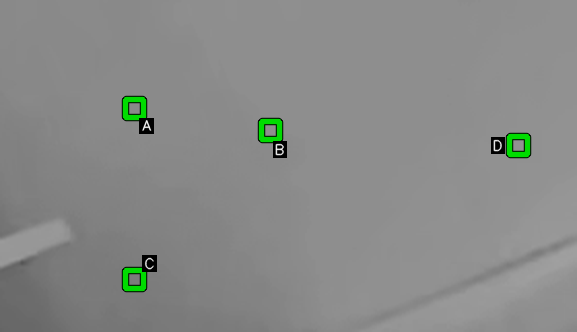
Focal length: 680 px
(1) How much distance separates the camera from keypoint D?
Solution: 25.8 inches
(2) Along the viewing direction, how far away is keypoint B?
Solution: 28.0 inches
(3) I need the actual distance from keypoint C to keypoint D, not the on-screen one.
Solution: 16.8 inches
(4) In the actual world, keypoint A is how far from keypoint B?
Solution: 5.5 inches
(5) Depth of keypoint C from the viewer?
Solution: 30.0 inches
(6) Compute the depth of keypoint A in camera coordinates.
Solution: 29.2 inches
